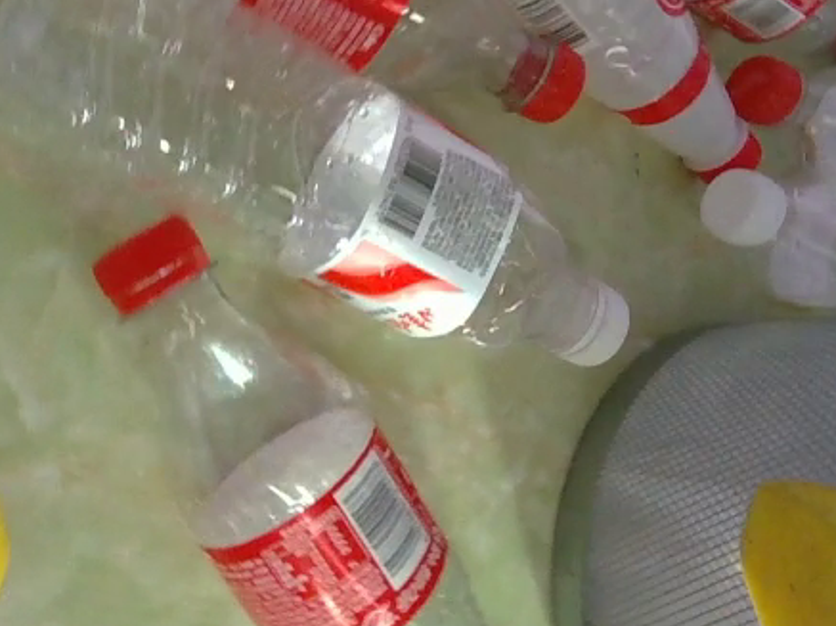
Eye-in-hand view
Input: Treating the picture as a map oriented with north at the top, which is further south: the barcode located at 370,496 or the bottle located at 115,60?
Output: the barcode
Input: Picture this frame reflected across its vertical center line. On which side of the barcode located at 370,496, right or left, does the bottle located at 115,60 land?
Output: right
Input: If the photo were rotated 90 degrees clockwise, would the bottle located at 115,60 appear above or below the barcode located at 370,496?
Output: above
Input: Which word should go in the gap of 'in real life, the bottle located at 115,60 is ___ than the barcode located at 370,496', smaller or bigger?
Output: bigger
Input: Lit by the same flash from equal distance, which of the barcode located at 370,496 or the bottle located at 115,60 would block less of the light?
Output: the barcode
Input: Printing this photo line by line beginning at the top, would the barcode located at 370,496 start printing later than the bottle located at 115,60?
Output: yes
